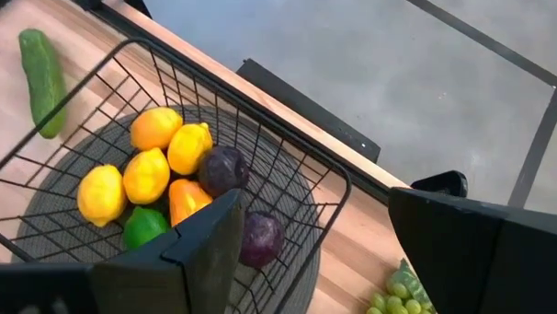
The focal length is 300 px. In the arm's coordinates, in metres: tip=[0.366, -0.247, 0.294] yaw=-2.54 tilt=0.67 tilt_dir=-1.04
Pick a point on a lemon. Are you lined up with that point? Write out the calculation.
Lemon: at (99, 195)
Where the gripper would land if lowered vertically: (286, 232)
Gap right in the picture ≈ -0.216 m
Gap up in the picture ≈ 0.037 m
Picture right, in the arm's axes = (cos(yaw), sin(yaw)) = (cos(-2.54), sin(-2.54)) = (-0.824, -0.566)
Picture up, in the arm's axes = (-sin(yaw), cos(yaw)) = (0.566, -0.824)
Move = gap right × picture right + gap up × picture up = -0.216 × (-0.824, -0.566) + 0.037 × (0.566, -0.824) = (0.199, 0.092) m
Goal = tip + move = (0.366, -0.247) + (0.199, 0.092) = (0.565, -0.155) m
Distance to move = √(0.199² + 0.092²) = 0.219 m
Lined up (within 0.02 m)? 0.219 ≥ 0.02, so no
